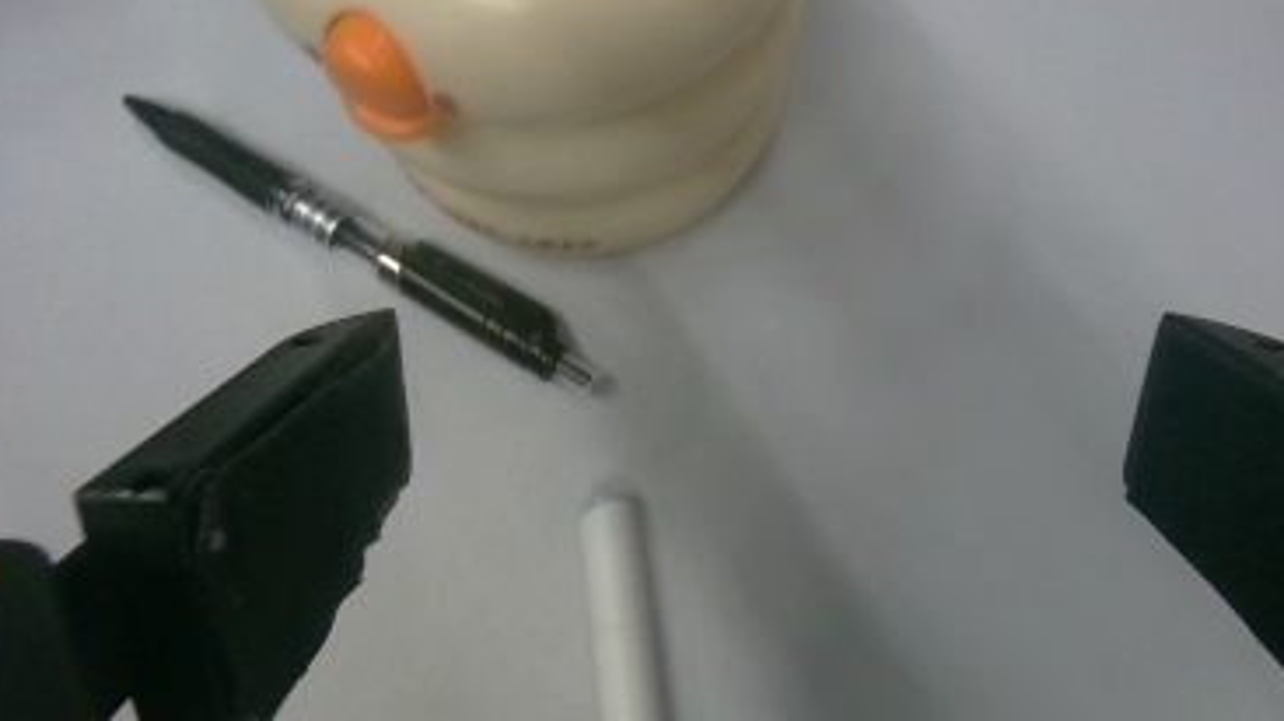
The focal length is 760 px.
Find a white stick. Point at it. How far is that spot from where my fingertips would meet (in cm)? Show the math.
Where the fingertips would meet: pixel (748, 344), depth ≈ 11.2 cm
White stick: pixel (624, 624), depth ≈ 17.2 cm
Ahead = object depth - fingertip depth = 17.2 - 11.2 = 6.0 cm
Right of the fingertips ≈ -2.3 cm
Down from the fingertips ≈ 6.7 cm
Total distance = √(ahead² + right² + down²) = √(6.0² + (-2.3)² + 6.7²) = 9.3 cm
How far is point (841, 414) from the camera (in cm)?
18.5
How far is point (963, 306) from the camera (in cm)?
19.2
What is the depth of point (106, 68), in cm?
21.2
